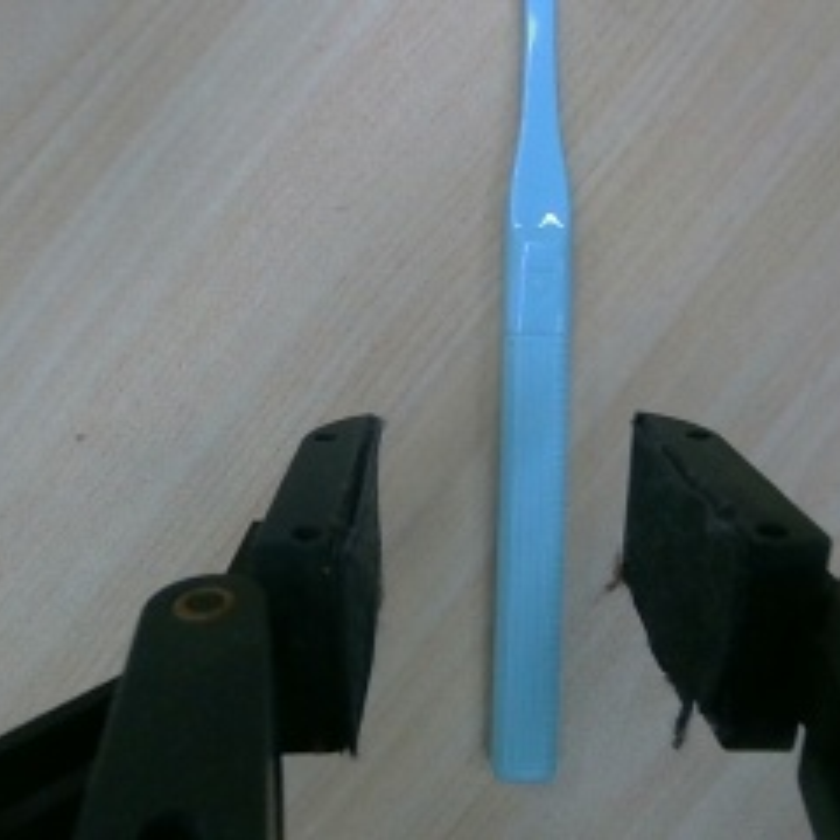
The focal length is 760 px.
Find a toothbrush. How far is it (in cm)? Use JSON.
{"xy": [540, 288], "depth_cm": 14.0}
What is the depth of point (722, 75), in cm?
14.8
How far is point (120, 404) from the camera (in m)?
0.144
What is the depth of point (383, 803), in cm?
14.8
